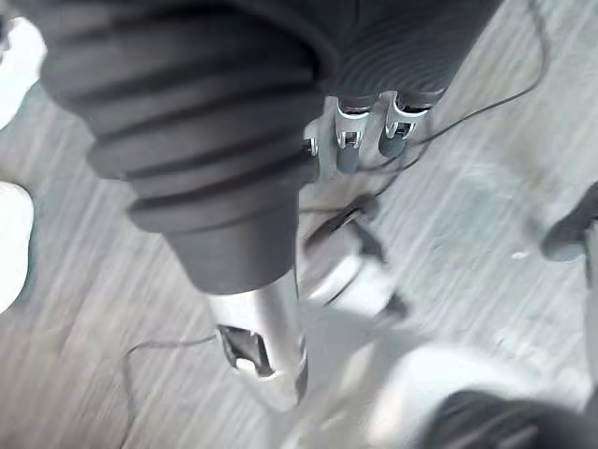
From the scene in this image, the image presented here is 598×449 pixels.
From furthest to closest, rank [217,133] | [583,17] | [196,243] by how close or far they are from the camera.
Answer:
1. [583,17]
2. [196,243]
3. [217,133]

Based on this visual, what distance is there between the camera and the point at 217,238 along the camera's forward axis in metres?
0.108

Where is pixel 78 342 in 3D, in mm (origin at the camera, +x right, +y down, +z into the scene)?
(-503, 254, 658)

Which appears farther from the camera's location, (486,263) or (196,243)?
(486,263)

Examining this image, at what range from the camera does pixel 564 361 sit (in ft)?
2.114

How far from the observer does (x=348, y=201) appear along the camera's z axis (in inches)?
23.52

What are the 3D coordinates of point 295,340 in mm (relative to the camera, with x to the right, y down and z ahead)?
(2, 55, 148)

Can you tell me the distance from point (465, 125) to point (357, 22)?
603 millimetres

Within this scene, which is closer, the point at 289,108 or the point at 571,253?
the point at 289,108

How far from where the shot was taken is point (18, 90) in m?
0.580

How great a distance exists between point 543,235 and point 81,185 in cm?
99.9

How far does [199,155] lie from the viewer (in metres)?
0.079

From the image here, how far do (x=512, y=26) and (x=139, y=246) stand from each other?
882 millimetres

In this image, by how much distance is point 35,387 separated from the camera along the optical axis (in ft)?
2.232

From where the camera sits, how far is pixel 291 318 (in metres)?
0.140

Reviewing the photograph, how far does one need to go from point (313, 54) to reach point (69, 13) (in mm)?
67

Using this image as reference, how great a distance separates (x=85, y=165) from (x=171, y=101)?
67.6 centimetres

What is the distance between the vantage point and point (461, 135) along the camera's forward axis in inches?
22.52

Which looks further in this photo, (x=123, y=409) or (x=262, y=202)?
(x=123, y=409)

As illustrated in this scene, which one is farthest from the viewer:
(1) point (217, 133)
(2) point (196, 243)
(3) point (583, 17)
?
(3) point (583, 17)

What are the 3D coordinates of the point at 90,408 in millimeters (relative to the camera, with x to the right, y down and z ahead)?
(-497, 425, 682)

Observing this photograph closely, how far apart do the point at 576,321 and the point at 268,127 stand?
890mm

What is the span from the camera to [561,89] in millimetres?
554
